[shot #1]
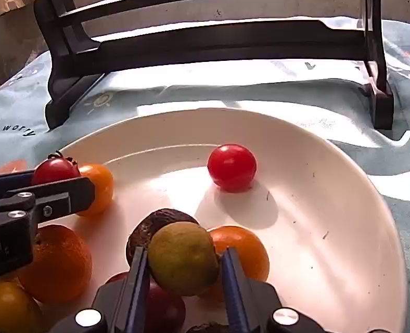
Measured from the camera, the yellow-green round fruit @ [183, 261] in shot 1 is four inches away.
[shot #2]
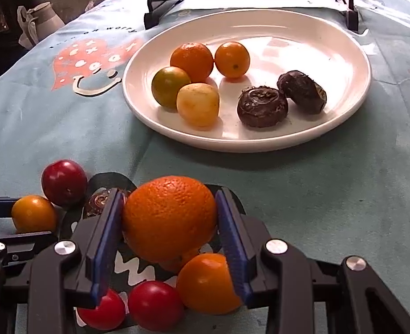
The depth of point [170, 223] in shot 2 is four inches.
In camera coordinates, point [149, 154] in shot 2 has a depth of nine inches.
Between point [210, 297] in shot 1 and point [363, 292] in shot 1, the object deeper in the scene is point [210, 297] in shot 1.
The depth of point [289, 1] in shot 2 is sixteen inches.
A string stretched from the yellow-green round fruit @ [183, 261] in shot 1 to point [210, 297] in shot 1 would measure two inches.
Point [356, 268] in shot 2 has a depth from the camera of three inches.
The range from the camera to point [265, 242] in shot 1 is seven inches.
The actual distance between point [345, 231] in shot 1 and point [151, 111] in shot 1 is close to eight inches.
